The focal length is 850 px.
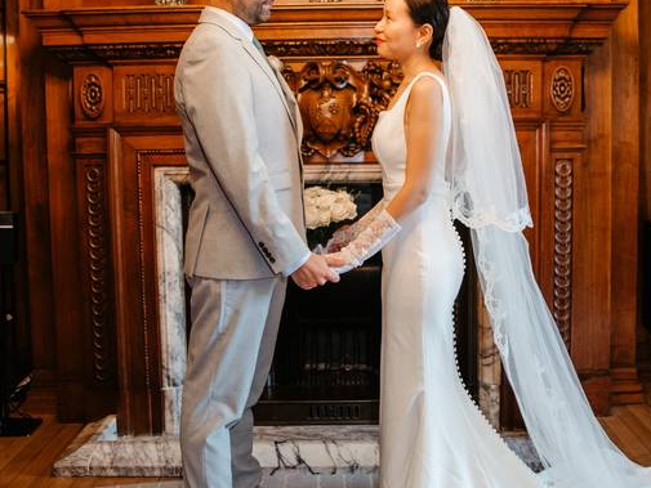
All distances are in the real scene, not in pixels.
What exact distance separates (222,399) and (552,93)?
2143mm

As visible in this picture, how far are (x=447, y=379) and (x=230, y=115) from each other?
110 centimetres

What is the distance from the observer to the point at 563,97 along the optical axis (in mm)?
3856

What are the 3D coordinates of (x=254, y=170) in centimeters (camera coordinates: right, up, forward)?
(-21, 22, 248)

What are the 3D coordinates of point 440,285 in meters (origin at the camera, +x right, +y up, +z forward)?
(0.37, -0.13, 2.76)

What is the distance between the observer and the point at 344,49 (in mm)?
3792

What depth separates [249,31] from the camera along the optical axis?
104 inches

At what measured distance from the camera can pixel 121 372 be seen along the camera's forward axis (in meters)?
3.98

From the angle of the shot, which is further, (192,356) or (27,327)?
(27,327)

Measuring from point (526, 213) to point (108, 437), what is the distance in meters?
2.19

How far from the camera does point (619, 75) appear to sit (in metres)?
4.24

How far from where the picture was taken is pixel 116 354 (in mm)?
4092

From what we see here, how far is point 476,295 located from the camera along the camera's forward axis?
3977mm

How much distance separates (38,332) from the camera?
4523 millimetres

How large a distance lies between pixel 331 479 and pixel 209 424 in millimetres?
1085

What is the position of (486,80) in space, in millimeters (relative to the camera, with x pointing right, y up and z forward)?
(526, 535, 2744)

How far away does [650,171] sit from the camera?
4.63 metres

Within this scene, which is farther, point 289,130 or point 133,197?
point 133,197

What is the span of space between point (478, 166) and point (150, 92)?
5.83 ft

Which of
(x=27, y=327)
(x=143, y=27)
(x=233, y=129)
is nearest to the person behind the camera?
(x=233, y=129)

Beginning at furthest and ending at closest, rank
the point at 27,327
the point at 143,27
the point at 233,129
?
the point at 27,327 → the point at 143,27 → the point at 233,129

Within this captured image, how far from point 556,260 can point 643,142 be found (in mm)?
1124
